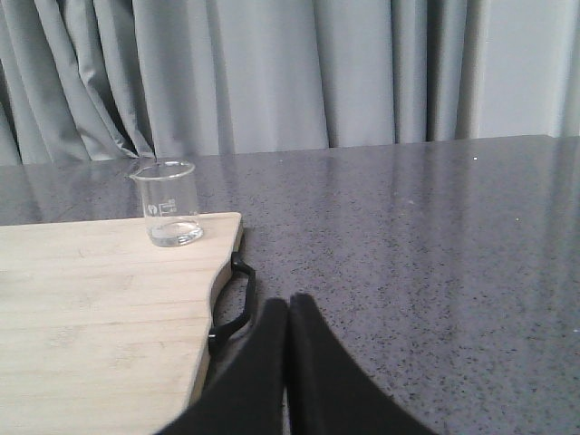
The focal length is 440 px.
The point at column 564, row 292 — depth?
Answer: Around 30.5 cm
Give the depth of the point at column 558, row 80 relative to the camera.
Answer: Around 68.8 cm
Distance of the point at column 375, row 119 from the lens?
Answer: Around 73.1 cm
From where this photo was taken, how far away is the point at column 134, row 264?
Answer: Around 34.4 cm
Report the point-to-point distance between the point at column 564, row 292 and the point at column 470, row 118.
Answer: Around 48.6 cm
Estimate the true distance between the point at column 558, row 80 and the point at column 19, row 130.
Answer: Around 87.1 cm
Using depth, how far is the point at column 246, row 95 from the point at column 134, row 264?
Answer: Around 45.9 cm
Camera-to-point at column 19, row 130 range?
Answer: Around 74.9 cm
